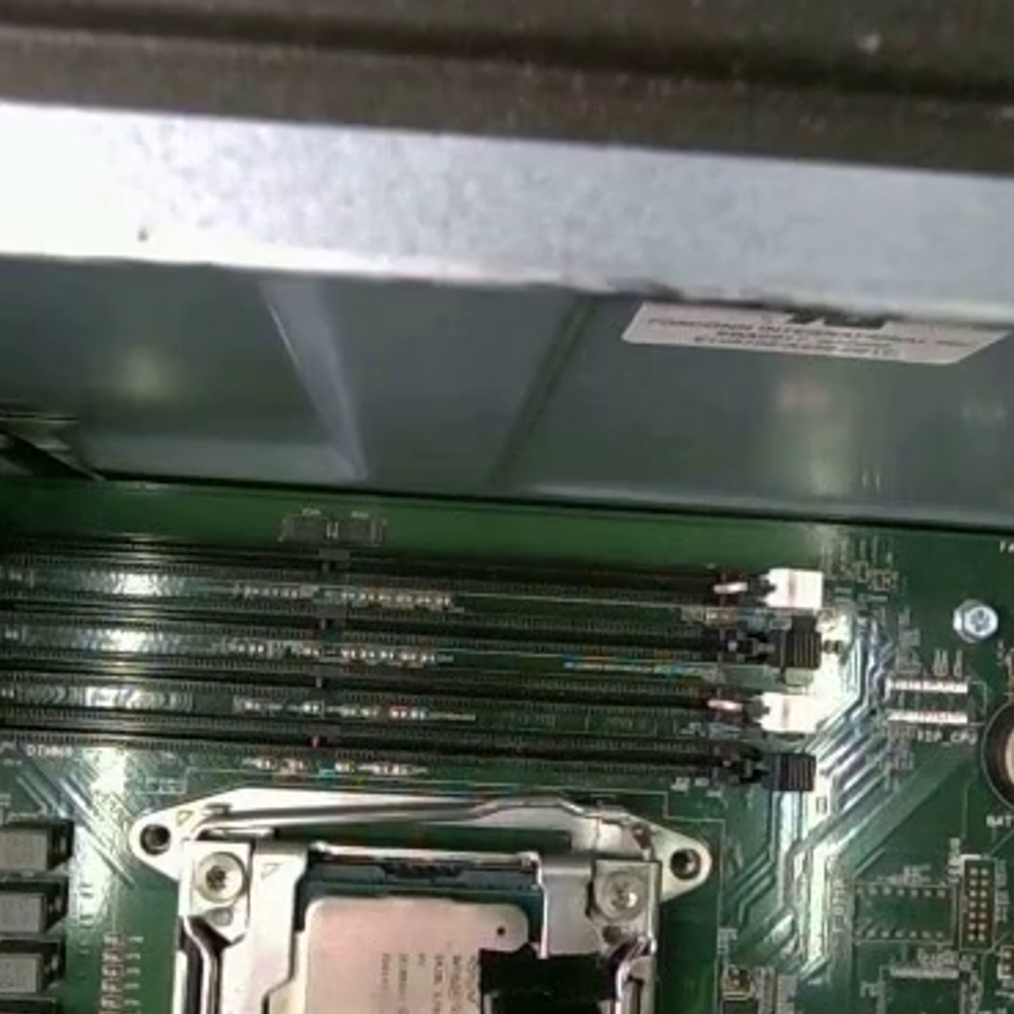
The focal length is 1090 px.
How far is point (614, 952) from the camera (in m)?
0.19
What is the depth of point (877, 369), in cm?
10.2
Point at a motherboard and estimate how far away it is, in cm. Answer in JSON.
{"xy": [45, 817], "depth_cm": 19.0}
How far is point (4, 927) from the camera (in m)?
0.18
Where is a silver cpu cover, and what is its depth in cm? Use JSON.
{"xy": [339, 913], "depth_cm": 18.4}
